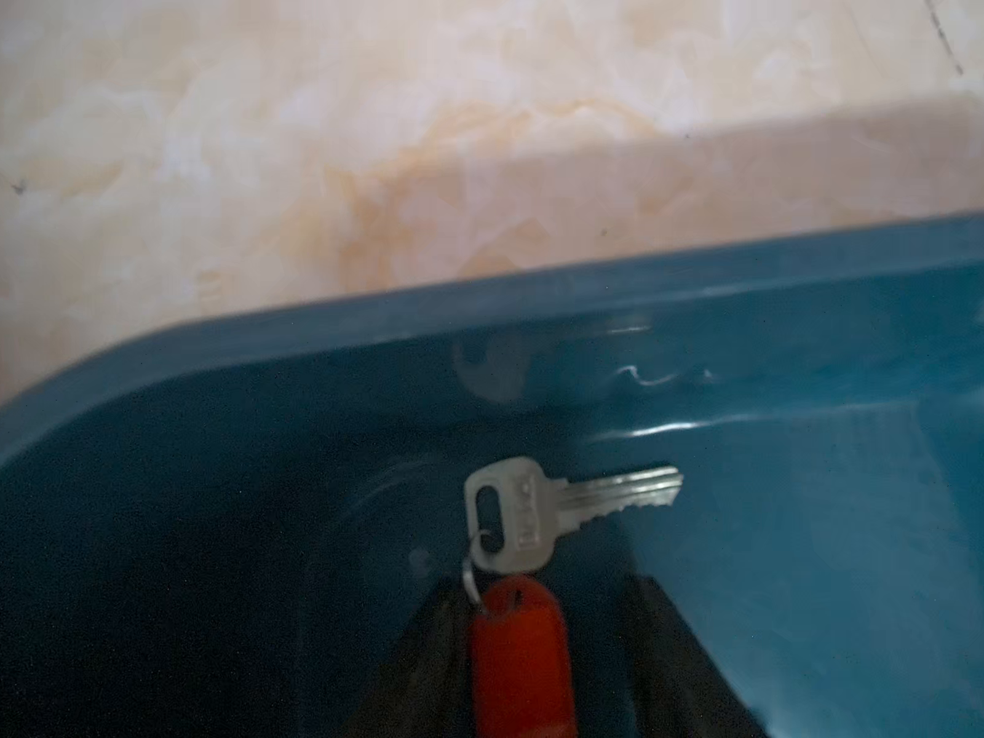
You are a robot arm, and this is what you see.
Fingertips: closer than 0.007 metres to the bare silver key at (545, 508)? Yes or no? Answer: no
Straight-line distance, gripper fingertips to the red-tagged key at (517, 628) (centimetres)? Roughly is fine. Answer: 1 centimetre
